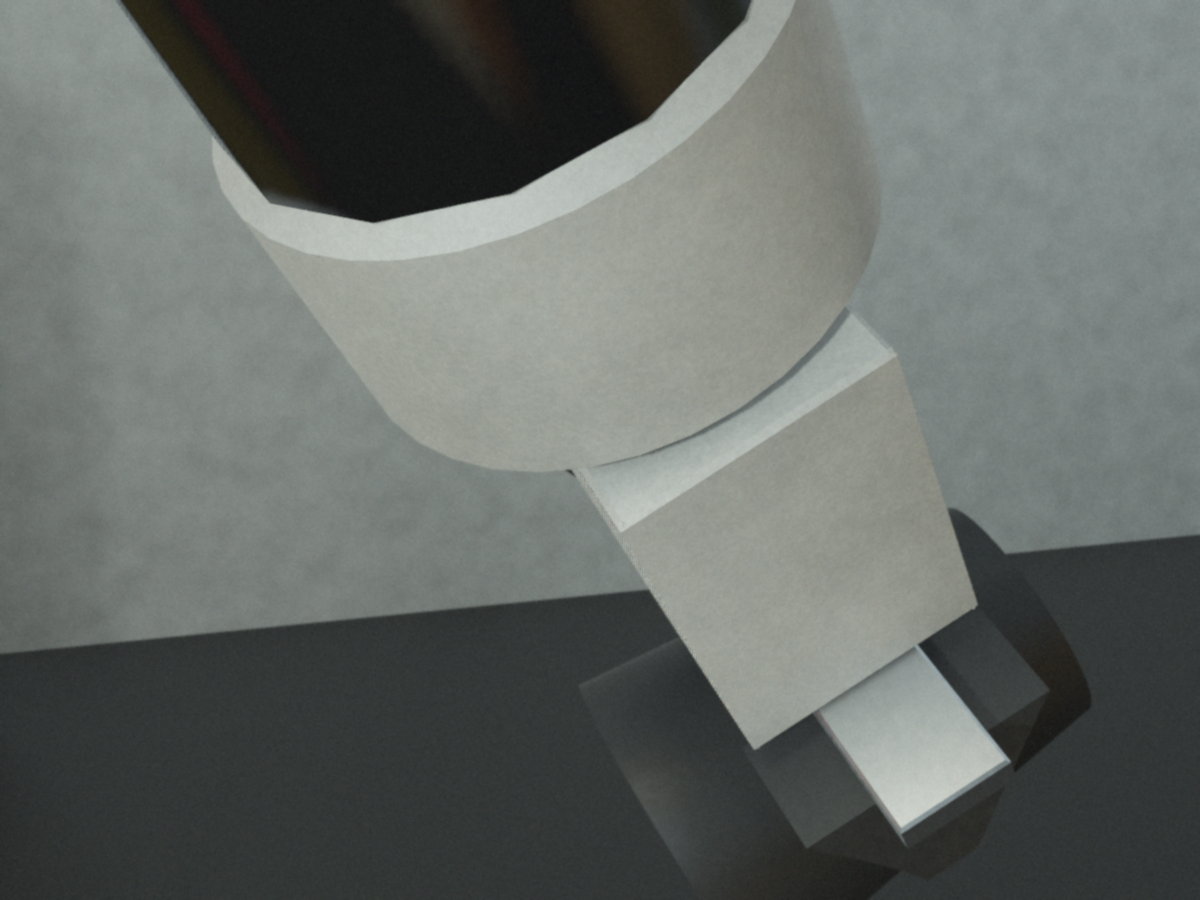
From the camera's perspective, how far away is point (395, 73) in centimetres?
13.7

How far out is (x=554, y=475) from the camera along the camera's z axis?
2.893 m

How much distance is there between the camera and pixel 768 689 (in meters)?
0.208

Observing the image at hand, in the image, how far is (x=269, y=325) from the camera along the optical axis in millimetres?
2651

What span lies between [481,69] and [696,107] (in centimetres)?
2.3

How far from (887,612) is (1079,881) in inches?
84.46

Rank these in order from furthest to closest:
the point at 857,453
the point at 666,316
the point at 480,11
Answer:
the point at 857,453 → the point at 666,316 → the point at 480,11

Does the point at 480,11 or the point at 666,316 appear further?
the point at 666,316

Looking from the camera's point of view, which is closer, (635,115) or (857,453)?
(635,115)

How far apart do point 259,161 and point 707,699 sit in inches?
5.97

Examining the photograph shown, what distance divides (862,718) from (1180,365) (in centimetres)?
319.9

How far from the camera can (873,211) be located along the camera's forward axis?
182 mm

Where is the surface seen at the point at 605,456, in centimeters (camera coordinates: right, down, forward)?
(0.1, 0.1, 17.6)

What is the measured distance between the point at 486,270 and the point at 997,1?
286.4 cm

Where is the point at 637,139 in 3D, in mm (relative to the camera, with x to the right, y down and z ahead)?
(4, -30, 148)

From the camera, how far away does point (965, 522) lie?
0.289m

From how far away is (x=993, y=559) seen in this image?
28.1cm

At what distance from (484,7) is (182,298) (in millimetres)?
2567

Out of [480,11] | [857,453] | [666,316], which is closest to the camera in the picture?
[480,11]

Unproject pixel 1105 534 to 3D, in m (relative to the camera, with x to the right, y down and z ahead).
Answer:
(1.077, 0.180, 3.285)

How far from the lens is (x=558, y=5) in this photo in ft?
0.446

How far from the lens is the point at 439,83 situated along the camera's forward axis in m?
0.138
